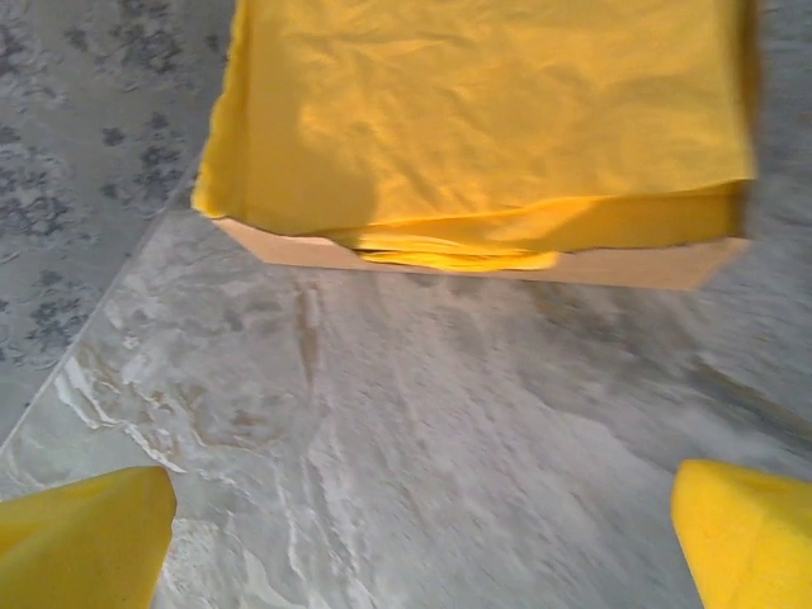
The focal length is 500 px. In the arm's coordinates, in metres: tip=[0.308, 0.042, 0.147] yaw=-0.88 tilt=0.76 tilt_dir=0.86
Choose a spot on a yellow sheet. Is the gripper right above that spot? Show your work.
Yellow sheet: at (454, 133)
Where the gripper would land: (467, 475)
Offset right in the image ≈ 0.002 m
Offset up in the image ≈ 0.133 m
Image right, in the arm's axes = (cos(yaw), sin(yaw)) = (cos(-0.88), sin(-0.88)) = (0.637, -0.771)
Image up, in the arm's axes = (-sin(yaw), cos(yaw)) = (0.771, 0.637)
Move = offset right * image right + offset up * image up = 0.002 * (0.637, -0.771) + 0.133 * (0.771, 0.637) = (0.104, 0.083) m
Target = tip + move = (0.308, 0.042) + (0.104, 0.083) = (0.412, 0.125) m
Distance to move = sqrt(0.104^2 + 0.083^2) = 0.133 m
Lined up (within 0.02 m)? 0.133 >= 0.02, so no
